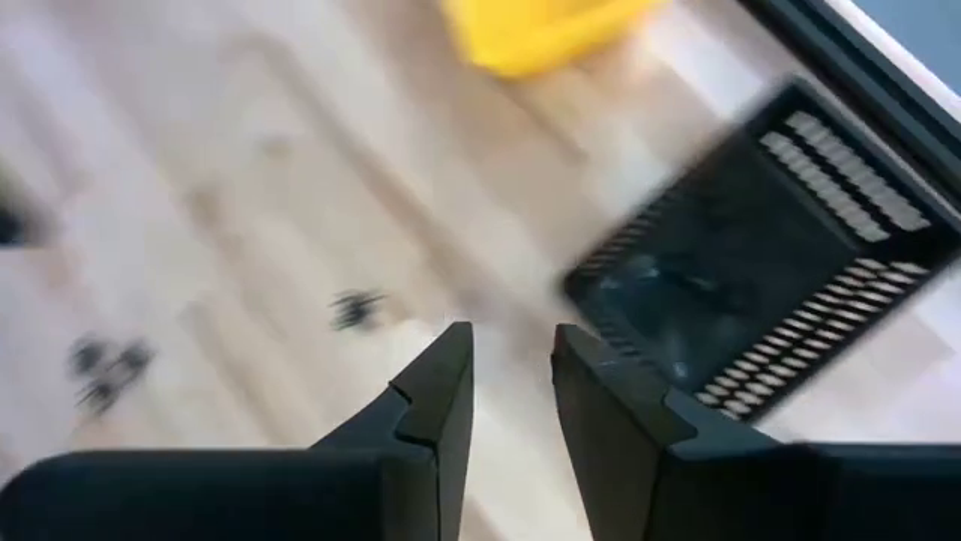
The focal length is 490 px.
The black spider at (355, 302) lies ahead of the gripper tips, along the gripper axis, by 20 cm.
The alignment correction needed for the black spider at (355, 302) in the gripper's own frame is 9 cm left and 8 cm down.
